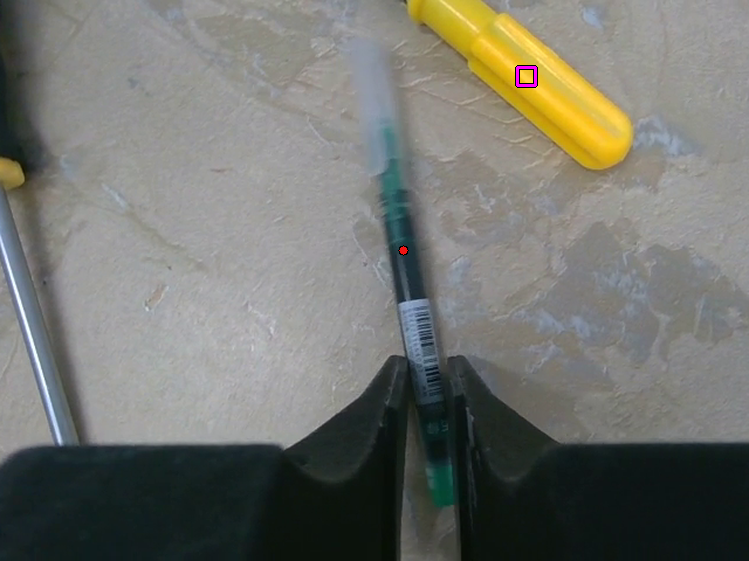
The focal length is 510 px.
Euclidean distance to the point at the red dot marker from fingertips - 0.038 m
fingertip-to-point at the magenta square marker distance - 0.093 m
